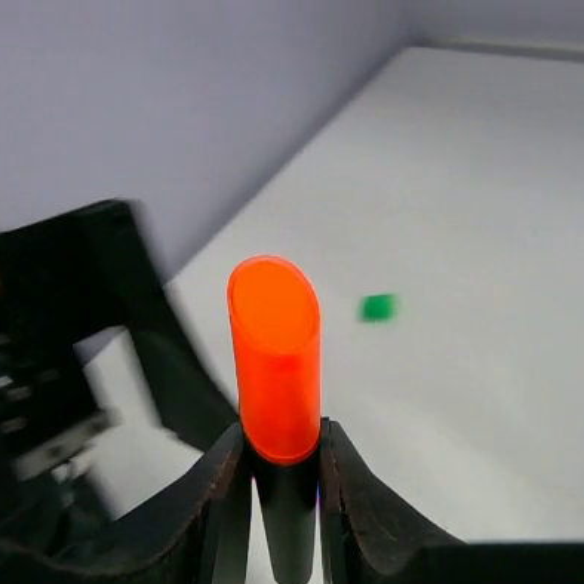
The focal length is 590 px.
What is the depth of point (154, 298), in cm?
23.1
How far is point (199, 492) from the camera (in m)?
0.097
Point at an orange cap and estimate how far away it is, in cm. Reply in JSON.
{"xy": [271, 300], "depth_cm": 10.3}
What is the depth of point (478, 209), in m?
0.600
